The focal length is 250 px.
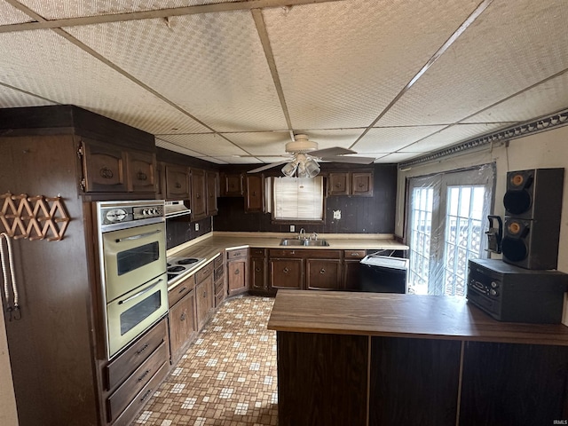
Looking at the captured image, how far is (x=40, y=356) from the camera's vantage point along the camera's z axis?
155 centimetres

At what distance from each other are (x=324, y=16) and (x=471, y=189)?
2.33m

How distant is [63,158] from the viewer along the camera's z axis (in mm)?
1386

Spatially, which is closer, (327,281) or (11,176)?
(11,176)

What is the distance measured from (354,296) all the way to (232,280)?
2406 millimetres

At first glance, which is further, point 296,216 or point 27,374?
point 296,216

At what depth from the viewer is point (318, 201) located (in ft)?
14.5

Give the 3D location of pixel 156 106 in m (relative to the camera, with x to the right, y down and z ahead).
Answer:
(-0.71, -0.59, 1.38)

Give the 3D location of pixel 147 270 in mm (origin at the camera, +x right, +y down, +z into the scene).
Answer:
(-1059, 445, 1920)

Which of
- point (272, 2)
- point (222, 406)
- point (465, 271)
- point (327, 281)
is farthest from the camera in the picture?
point (327, 281)

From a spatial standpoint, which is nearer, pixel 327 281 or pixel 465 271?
pixel 465 271

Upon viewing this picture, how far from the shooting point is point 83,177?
142 cm

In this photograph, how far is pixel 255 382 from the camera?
7.36 ft

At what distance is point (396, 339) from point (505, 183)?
1457 millimetres

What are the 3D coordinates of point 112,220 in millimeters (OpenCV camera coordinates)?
(-1082, 48, 1556)

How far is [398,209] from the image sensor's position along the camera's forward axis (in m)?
4.15

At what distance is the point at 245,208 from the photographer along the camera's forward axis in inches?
171

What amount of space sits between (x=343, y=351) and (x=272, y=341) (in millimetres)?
1538

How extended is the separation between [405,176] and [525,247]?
2.49 m

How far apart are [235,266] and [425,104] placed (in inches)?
131

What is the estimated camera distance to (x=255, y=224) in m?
4.55

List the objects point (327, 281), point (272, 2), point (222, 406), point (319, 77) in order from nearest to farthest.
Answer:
1. point (272, 2)
2. point (319, 77)
3. point (222, 406)
4. point (327, 281)

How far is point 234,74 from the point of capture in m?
0.99
